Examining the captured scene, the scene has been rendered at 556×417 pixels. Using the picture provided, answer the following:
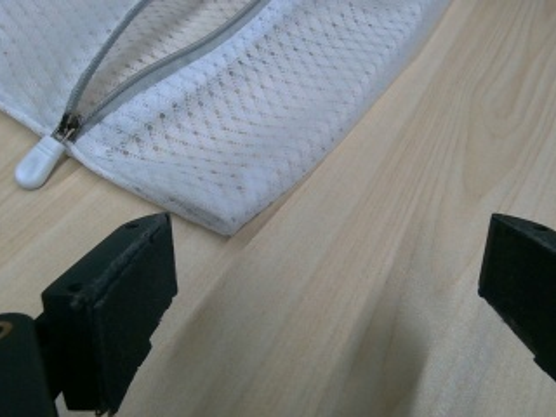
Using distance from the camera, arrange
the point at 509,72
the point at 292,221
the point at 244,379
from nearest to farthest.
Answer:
1. the point at 244,379
2. the point at 292,221
3. the point at 509,72

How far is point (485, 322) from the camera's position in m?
0.120

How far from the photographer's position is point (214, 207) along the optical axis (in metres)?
0.135

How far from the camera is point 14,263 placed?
0.122 m

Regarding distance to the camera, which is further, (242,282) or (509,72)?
(509,72)

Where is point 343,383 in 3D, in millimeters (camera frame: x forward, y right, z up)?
(109, 19, -51)

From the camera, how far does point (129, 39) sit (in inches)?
6.78

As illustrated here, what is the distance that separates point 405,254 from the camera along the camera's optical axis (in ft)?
0.429

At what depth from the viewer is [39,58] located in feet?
0.537

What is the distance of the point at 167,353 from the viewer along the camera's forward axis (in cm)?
11.1

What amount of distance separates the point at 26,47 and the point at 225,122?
9.4cm

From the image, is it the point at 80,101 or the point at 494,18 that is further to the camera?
the point at 494,18

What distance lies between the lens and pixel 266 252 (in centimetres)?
12.9

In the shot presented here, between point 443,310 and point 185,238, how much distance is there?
9.0 centimetres

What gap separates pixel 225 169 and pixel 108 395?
0.092 metres

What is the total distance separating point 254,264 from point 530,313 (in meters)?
0.079

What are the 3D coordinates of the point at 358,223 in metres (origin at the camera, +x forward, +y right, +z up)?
(0.136, 0.030, -0.005)
